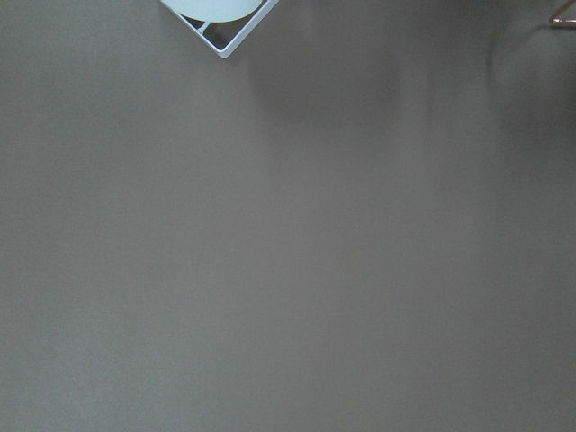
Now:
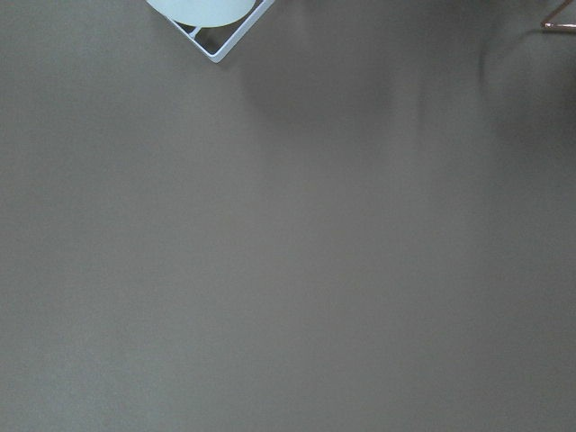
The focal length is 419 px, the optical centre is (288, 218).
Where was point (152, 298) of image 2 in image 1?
[160, 292]
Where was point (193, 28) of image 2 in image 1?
[202, 23]
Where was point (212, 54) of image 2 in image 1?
[221, 49]
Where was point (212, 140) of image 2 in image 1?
[220, 135]
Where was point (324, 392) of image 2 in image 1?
[330, 386]
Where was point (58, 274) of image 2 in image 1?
[68, 267]
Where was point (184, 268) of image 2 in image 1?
[191, 262]
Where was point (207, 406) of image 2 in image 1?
[214, 399]
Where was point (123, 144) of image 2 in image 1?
[132, 139]
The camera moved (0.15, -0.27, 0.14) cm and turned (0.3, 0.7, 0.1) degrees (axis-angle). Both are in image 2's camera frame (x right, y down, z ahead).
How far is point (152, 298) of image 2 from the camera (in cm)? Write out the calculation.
In image 1: (160, 292)
Lens distortion: small
Without the rotation = (160, 292) rotated by (-0.3, -0.7, -0.1) degrees = (154, 295)
Disparity in y = 295 - 298 = -3 px, too small to triangulate
Estimated depth ~ 35.0 cm
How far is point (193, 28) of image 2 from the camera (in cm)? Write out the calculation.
In image 1: (202, 23)
Lens distortion: small
Without the rotation = (202, 23) rotated by (-0.3, -0.7, -0.1) degrees = (197, 25)
Disparity in x = 197 - 193 = 4 px, too small to triangulate
Estimated depth ~ 33.4 cm
